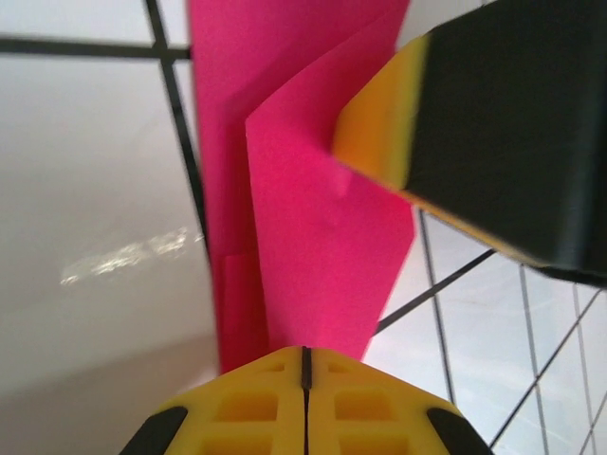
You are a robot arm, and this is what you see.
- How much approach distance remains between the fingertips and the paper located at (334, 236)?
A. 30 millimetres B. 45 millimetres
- B. 45 millimetres
